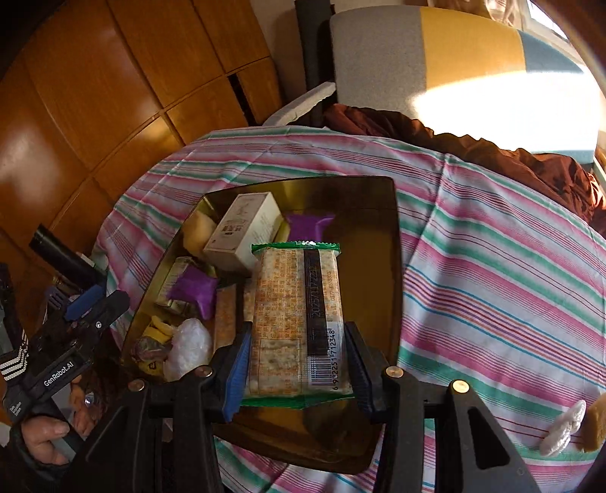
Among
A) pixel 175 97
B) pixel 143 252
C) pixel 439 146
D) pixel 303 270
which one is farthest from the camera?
pixel 175 97

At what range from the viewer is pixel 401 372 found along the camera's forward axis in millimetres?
73

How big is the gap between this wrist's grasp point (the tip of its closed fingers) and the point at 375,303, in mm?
112

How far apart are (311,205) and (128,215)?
0.544m

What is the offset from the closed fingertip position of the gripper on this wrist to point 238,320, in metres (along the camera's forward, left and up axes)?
(0.086, 0.059, -0.017)

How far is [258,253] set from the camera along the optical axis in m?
0.153

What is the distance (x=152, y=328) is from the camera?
0.713 ft

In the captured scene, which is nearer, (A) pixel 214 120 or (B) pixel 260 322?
(B) pixel 260 322

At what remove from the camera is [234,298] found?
0.766ft

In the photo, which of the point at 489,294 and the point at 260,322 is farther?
the point at 489,294

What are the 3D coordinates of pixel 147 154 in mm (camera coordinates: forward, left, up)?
(695, 591, 434)

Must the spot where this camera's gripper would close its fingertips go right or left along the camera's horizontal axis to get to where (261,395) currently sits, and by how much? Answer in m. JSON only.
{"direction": "left", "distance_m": 0.018}

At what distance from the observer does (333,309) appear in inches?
4.52

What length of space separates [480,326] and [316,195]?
9.54 inches

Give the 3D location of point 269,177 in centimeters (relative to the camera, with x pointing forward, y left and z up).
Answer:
(38.7, 5.0, 15.4)

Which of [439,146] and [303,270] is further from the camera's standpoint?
[439,146]

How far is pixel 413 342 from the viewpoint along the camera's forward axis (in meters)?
0.187

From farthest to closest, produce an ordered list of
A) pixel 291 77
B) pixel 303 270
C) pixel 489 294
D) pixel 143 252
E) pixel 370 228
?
pixel 291 77, pixel 143 252, pixel 370 228, pixel 489 294, pixel 303 270

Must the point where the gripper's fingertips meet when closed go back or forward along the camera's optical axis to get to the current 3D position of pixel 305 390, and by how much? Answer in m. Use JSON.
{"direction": "back", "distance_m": 0.036}

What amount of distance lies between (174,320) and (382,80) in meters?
0.959

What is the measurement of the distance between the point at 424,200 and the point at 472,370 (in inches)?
8.36

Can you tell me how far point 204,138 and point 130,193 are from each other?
0.316 metres

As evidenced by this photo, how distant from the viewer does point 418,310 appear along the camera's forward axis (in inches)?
7.89

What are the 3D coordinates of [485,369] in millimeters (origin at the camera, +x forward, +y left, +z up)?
(144, -170, -95)

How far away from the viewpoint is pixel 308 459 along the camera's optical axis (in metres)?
0.136

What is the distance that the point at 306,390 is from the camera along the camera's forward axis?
3.67 inches

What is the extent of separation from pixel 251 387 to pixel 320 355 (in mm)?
35
